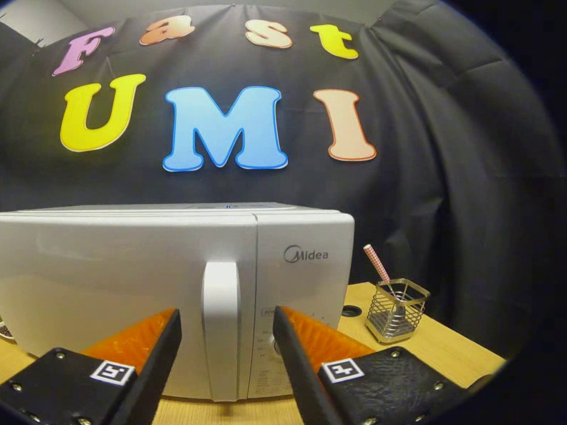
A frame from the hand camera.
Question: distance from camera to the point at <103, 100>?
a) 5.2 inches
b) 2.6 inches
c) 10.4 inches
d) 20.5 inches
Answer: d

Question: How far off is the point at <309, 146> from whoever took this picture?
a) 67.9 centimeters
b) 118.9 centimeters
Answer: a

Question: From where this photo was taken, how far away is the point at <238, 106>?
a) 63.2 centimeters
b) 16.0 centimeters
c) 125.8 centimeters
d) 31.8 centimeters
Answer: a

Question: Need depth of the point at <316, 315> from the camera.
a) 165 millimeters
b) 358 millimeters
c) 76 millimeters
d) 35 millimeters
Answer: a

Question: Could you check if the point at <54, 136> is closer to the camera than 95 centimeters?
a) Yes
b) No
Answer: a

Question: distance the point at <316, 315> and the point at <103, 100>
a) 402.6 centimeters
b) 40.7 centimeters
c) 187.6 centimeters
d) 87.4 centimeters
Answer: d

